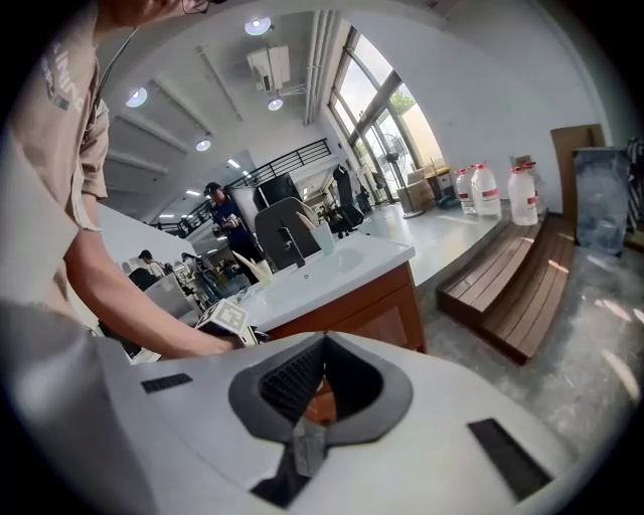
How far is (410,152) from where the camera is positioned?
2.542 metres

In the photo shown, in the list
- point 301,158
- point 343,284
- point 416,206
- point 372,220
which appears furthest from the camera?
point 301,158

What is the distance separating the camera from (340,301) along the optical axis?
1.167 feet

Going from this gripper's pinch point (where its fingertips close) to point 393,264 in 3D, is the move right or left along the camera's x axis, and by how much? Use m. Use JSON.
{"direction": "right", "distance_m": 0.165}

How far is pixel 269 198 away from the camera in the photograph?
149.2 centimetres

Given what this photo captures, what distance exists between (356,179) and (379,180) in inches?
50.28

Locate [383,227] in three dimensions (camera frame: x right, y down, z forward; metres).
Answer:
(0.978, -0.535, 2.443)

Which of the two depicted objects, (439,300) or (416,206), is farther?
(416,206)

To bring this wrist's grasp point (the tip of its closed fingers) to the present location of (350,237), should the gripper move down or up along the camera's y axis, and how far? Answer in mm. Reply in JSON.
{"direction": "up", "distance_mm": 151}

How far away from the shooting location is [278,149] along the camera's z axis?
5040 millimetres

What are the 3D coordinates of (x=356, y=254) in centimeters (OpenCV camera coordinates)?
(9.9, -1.4, 48.2)

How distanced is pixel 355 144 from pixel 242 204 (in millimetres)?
4947

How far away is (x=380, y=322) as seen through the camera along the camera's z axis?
0.398m

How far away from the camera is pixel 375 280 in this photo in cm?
35.7

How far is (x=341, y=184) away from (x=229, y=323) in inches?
83.25

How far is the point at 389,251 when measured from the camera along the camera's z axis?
36.6 centimetres

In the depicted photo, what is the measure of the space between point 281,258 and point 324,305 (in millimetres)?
760

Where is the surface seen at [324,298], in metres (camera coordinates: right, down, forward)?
(-0.003, 0.087, 0.333)

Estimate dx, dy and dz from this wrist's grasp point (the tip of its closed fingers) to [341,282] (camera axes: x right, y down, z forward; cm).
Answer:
(4.3, -0.1, 23.9)

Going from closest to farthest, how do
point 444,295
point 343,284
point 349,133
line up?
point 343,284, point 444,295, point 349,133

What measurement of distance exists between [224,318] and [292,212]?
796mm

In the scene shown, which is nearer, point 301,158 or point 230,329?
point 230,329

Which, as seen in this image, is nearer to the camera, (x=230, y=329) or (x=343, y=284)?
(x=230, y=329)

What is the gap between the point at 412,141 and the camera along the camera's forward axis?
2.421m

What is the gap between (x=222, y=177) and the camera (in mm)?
4873

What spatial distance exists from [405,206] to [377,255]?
2.764 metres

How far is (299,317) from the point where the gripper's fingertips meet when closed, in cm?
26.1
